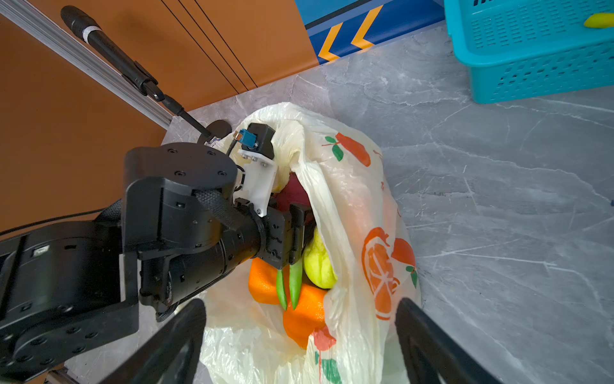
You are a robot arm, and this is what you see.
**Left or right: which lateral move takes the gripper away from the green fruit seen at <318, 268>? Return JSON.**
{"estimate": "left"}

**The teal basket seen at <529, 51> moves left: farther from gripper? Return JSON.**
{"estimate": false}

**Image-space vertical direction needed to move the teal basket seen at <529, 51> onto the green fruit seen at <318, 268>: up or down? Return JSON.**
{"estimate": "down"}

